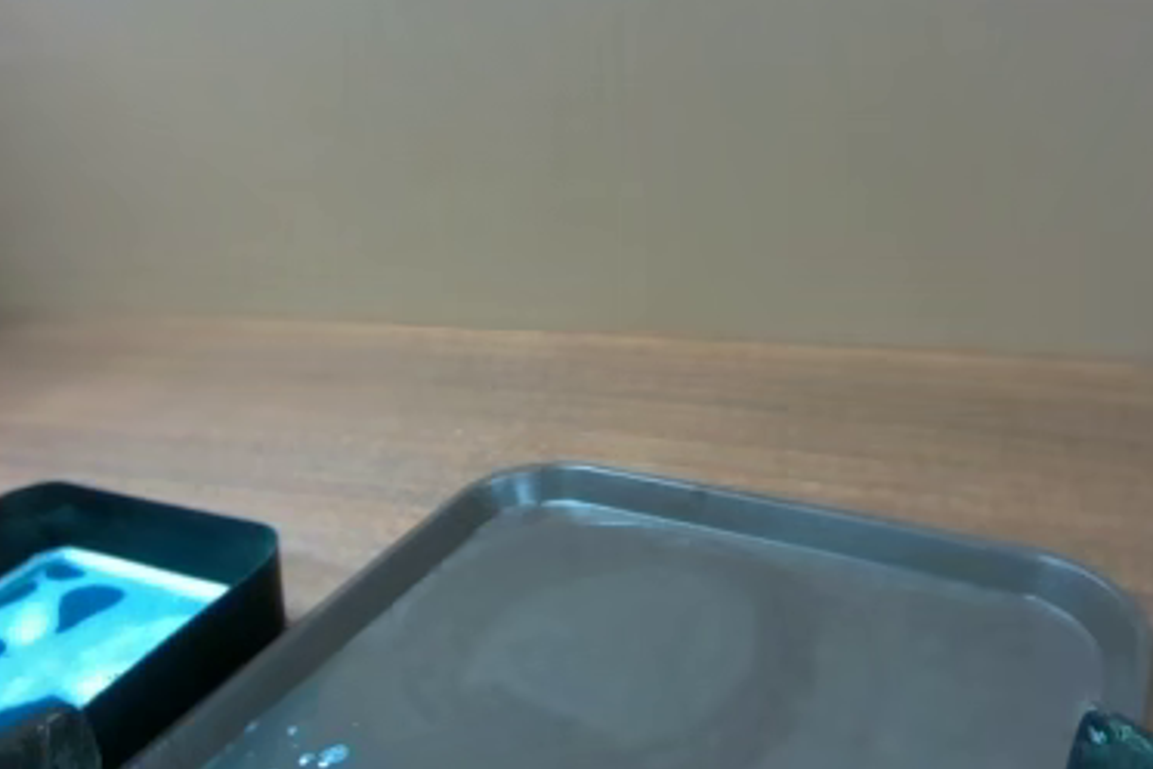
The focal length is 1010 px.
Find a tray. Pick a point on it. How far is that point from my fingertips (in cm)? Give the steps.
Where the fingertips would meet: pixel (579, 756), depth ~ 9.5 cm
Tray: pixel (669, 714), depth ~ 35.4 cm
Ahead = object depth - fingertip depth = 35.4 - 9.5 = 25.9 cm
Right of the fingertips ~ 3.1 cm
Down from the fingertips ~ 8.1 cm
Distance = sqrt(ahead**2 + right**2 + down**2) = sqrt(25.9**2 + 3.1**2 + 8.1**2) = 27.3 cm
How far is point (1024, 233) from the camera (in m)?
0.559
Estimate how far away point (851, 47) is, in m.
0.554
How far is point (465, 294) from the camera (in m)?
0.737
